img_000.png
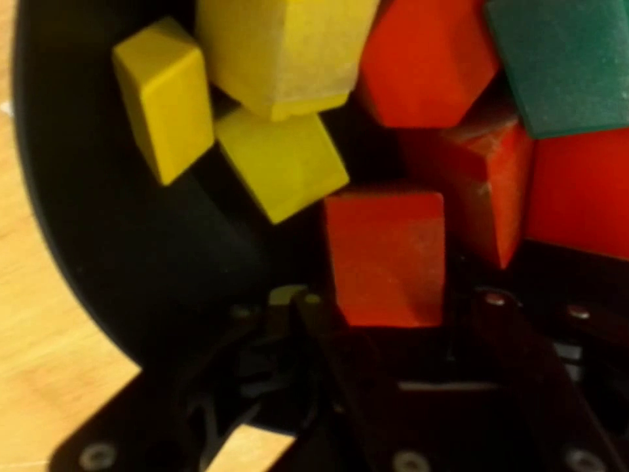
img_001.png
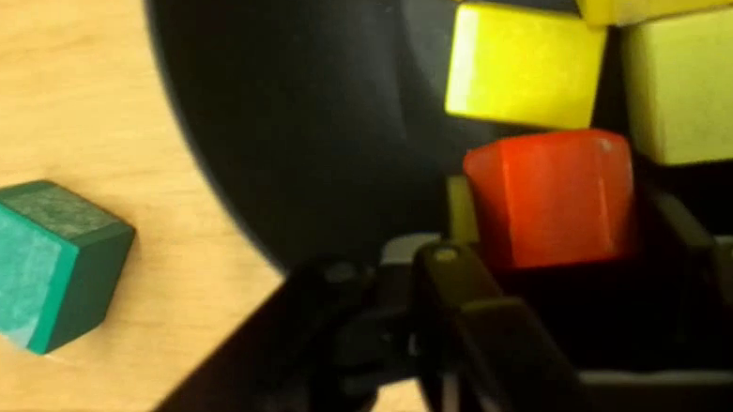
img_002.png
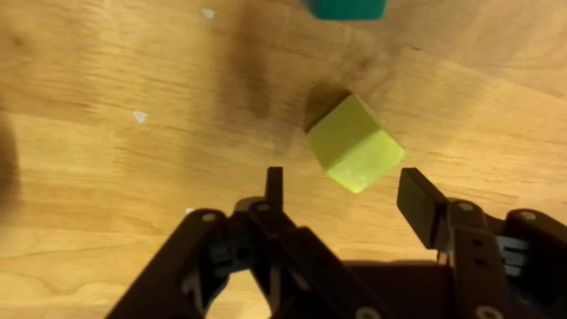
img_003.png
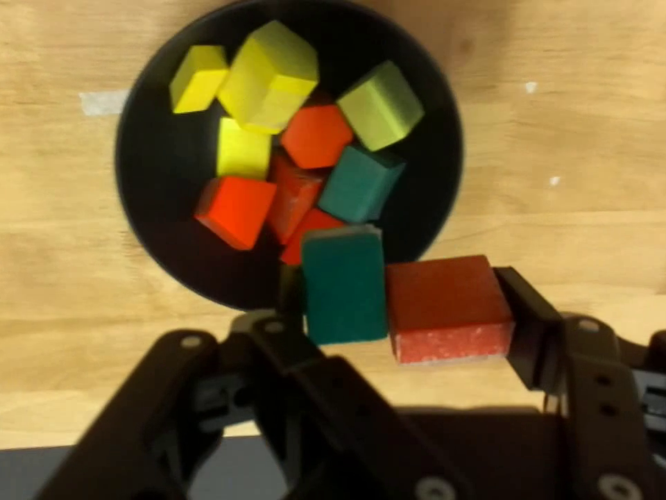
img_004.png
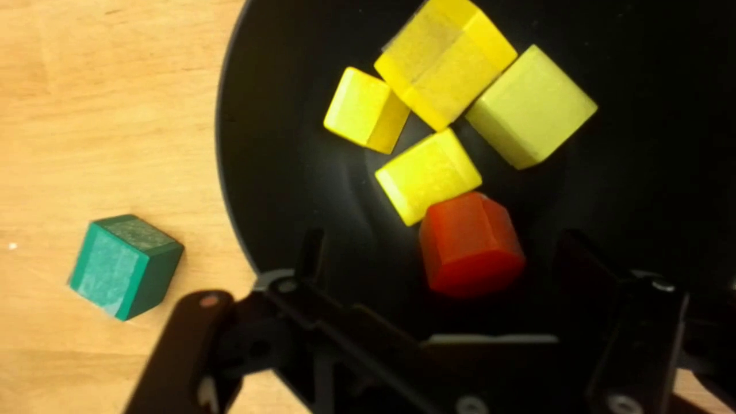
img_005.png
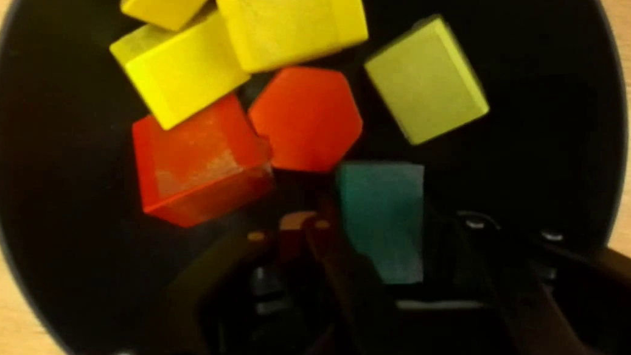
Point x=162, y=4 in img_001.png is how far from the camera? 0.139m.
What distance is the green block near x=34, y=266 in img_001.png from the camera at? 0.221m.
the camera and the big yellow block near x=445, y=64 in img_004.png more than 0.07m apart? Yes.
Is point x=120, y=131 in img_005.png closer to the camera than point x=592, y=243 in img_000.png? No.
